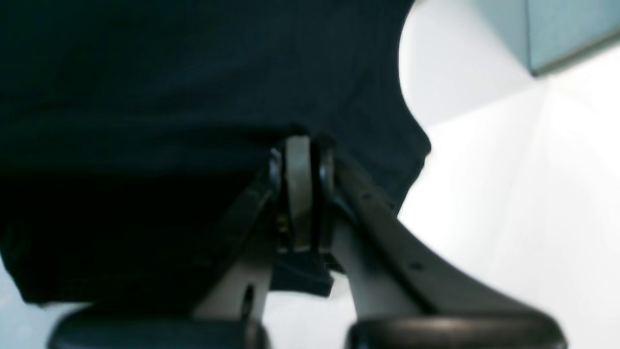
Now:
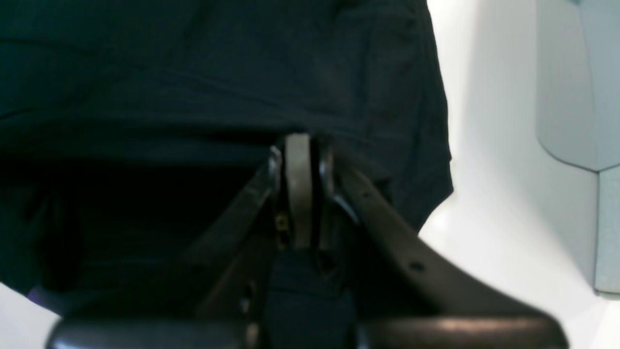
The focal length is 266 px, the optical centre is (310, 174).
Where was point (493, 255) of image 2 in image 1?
[457, 48]
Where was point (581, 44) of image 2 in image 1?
out of view
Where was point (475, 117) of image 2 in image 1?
out of view
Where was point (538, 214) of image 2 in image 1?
[492, 17]
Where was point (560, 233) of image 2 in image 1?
[508, 32]
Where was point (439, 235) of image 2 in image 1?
[414, 30]
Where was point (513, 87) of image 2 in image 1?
out of view
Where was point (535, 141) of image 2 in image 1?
out of view
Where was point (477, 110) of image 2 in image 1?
out of view
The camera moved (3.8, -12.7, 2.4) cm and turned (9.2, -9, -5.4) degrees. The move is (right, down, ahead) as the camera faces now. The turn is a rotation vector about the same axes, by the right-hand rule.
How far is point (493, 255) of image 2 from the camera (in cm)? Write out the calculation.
Same point in image 1: (457, 48)
Lens distortion: small
With the camera's turn undone = (457, 48) rotated by (-9.2, 9, 5.4) degrees = (516, 103)
Parallax in y = 103 - 255 = -152 px
Pixels from centre = 103 - 174 = -71 px
Depth = (focal length * move down - pixels from centre * move ahead) / parallax = (266 * (-12.7) - (-71) * 2.4) / (-152) = (-3378.2 - (-170.4)) / (-152) = -3207.8 / (-152) = 21.1 cm
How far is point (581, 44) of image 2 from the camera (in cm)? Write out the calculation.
Same point in image 1: out of view, so can't triangulate
Depth: about 26.7 cm
